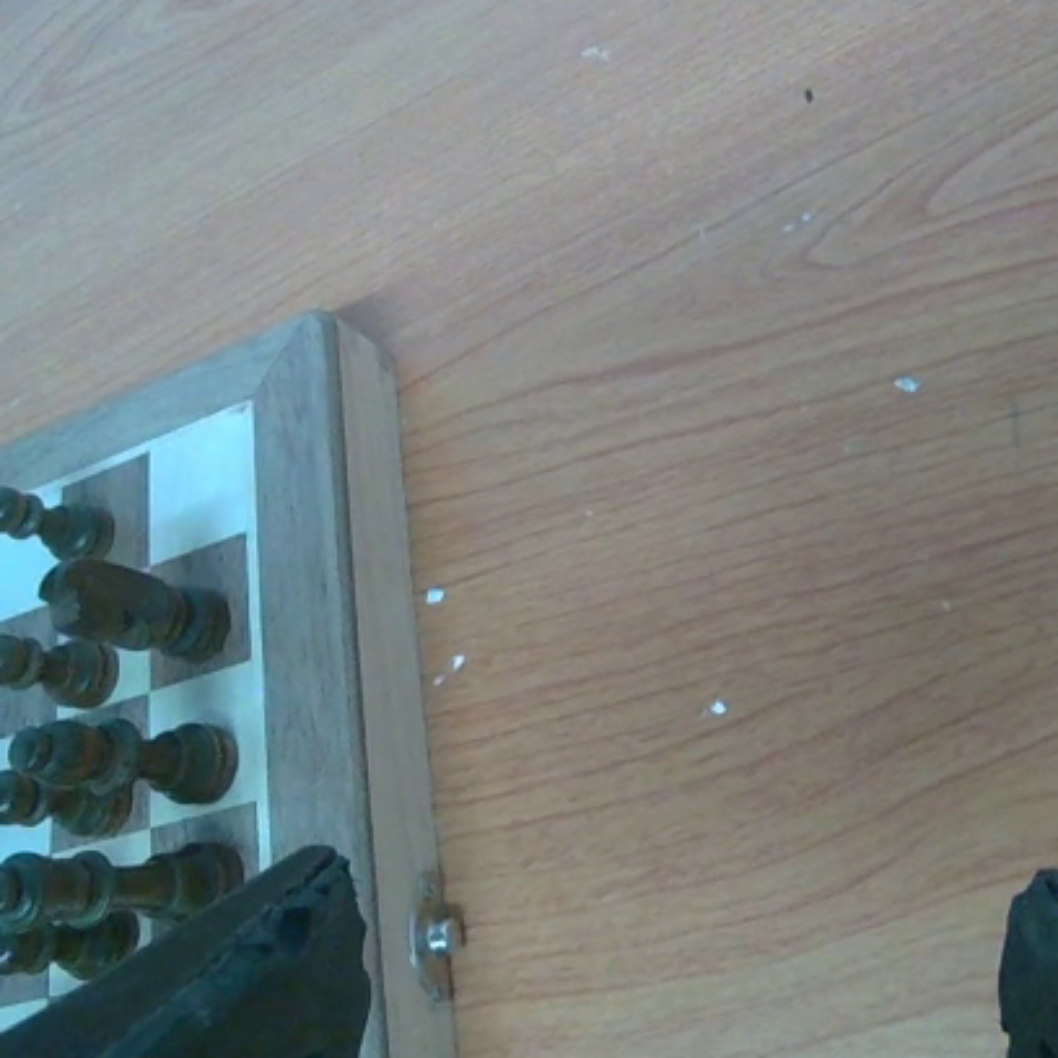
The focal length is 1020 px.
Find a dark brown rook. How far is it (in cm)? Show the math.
Pixel: (112, 602)
Edge pixels: (40, 586), (227, 631)
Size in the image = sqrt((227 - 40)^2 + (631 - 586)^2) = 192 px
Physical size ≈ 3.9 cm
Distance from the camera = focal length * physical size / size in the image = 1020 * 3.9 / 192 = 20.7 cm
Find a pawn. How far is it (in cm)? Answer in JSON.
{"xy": [71, 530], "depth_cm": 23.9}
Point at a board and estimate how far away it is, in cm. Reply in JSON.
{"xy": [245, 473], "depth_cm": 23.6}
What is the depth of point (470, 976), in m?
0.210
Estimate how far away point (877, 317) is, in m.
0.212
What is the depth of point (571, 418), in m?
0.235
